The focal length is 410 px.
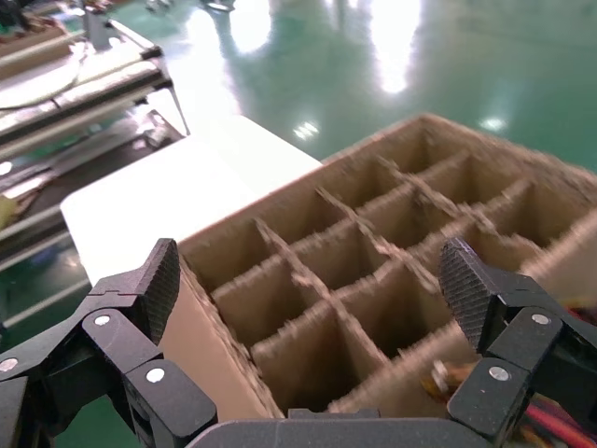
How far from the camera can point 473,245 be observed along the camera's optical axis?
445 millimetres

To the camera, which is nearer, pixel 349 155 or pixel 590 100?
pixel 349 155

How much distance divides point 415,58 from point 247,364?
3017 mm

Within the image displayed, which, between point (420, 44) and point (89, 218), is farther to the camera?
point (420, 44)

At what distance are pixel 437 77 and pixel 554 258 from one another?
8.558ft

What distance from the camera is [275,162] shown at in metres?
1.034

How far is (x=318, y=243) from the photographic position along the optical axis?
1.492 ft

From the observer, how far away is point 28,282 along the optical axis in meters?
1.965

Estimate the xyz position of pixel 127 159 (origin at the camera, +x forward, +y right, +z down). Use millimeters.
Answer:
(1901, -816, -309)

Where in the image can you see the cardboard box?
(330, 281)

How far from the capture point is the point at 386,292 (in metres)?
0.415

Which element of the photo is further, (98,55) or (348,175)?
(98,55)

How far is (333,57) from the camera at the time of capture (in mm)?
3183

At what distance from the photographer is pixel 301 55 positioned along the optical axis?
3.328 m

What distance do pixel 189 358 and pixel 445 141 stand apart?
423 mm

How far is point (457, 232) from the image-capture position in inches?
17.08

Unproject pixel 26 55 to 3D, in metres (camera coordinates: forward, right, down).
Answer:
(1.821, -1.261, -0.782)

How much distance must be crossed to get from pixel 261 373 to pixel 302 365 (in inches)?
1.77
